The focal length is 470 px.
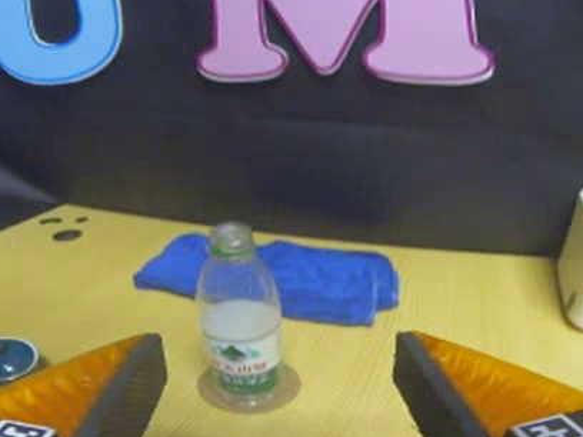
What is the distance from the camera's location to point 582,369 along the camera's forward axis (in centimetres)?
40.9

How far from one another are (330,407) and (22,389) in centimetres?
35.5

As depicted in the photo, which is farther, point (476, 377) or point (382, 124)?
point (382, 124)

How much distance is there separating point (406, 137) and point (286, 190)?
0.195 meters

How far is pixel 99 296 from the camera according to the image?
58.4 cm

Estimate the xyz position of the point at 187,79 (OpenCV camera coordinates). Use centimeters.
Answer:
(-14.0, -21.3, 58.0)

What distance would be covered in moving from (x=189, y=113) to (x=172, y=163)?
0.102 metres

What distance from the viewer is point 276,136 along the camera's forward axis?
0.602 m

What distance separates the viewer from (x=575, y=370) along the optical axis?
0.409m

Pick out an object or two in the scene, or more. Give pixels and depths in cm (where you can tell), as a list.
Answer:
- round coaster (280, 394): 41.6 cm
- folded blue towel (287, 274): 57.9 cm
- clear water bottle (240, 334)

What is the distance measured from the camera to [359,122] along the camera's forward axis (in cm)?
55.8

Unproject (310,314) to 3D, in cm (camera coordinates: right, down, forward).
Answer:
(2.3, 13.0, 52.9)

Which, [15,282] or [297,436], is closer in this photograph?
[297,436]

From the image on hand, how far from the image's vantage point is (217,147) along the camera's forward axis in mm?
638

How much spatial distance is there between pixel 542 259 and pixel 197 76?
1.925 ft

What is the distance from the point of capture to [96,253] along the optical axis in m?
0.687

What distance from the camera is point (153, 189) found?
2.354 ft

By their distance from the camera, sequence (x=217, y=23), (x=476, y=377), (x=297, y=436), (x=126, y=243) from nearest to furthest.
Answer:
(x=476, y=377)
(x=297, y=436)
(x=217, y=23)
(x=126, y=243)
